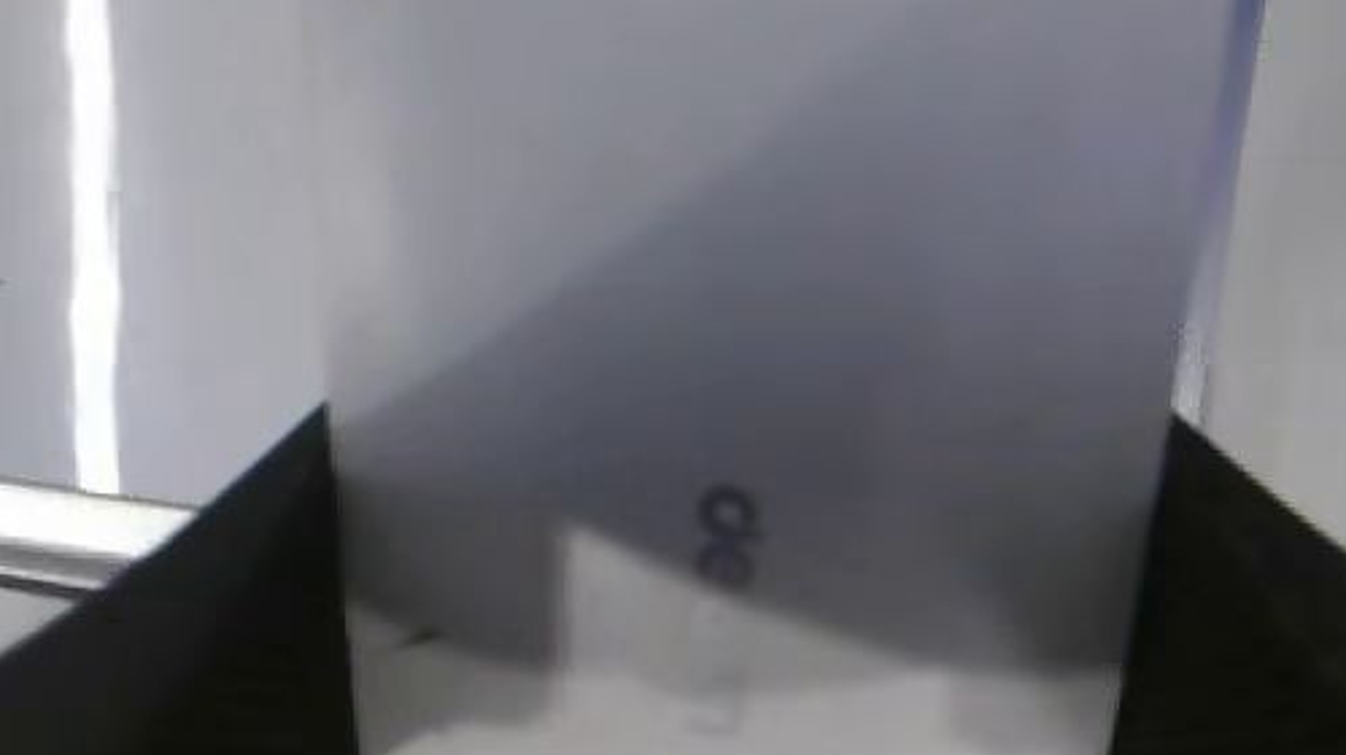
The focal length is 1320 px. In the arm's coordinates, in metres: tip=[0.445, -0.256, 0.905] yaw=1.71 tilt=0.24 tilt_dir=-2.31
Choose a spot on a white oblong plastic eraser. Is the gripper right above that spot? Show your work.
White oblong plastic eraser: pixel (762, 155)
Going straight down, the gripper lands at: (727, 463)
Offset right in the picture ≈ 0.006 m
Offset up in the picture ≈ 0.035 m
Picture right, in the arm's axes = (cos(yaw), sin(yaw)) = (cos(1.71), sin(1.71)) = (-0.139, 0.990)
Picture up, in the arm's axes = (-sin(yaw), cos(yaw)) = (-0.990, -0.139)
Move = offset right · picture right + offset up · picture up = 0.006 · (-0.139, 0.990) + 0.035 · (-0.990, -0.139) = (-0.035, 0.001) m
Target = tip + move = (0.445, -0.256) + (-0.035, 0.001) = (0.410, -0.255) m
Length of the move = √((-0.035)² + 0.001²) = 0.035 m
Lined up (within 0.02 m)? 0.035 ≥ 0.02, so no
